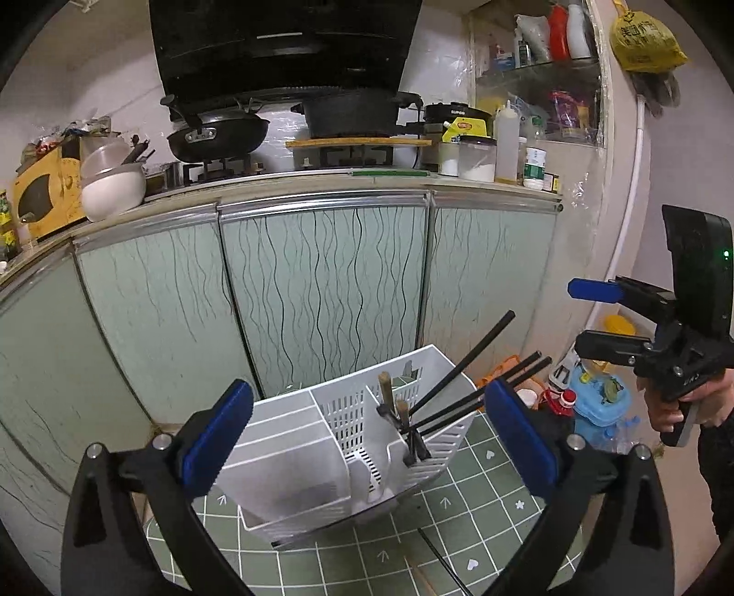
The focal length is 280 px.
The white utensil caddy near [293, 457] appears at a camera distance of 0.181 metres.
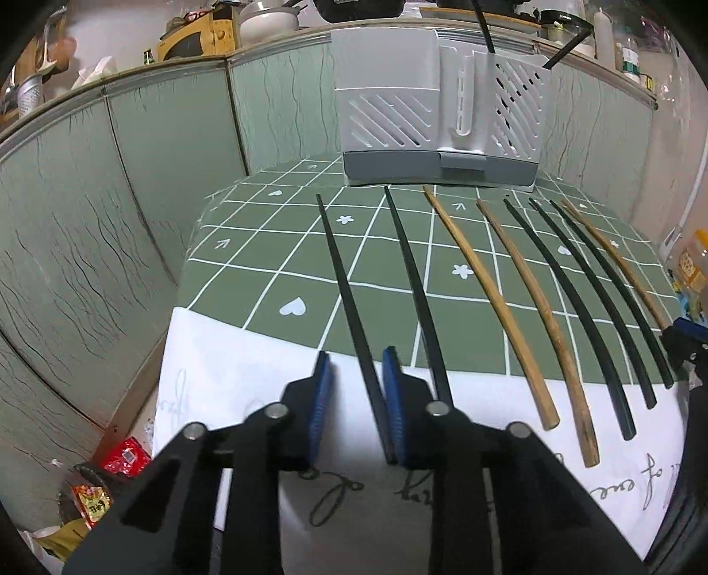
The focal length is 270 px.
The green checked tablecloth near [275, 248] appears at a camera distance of 0.203 metres.
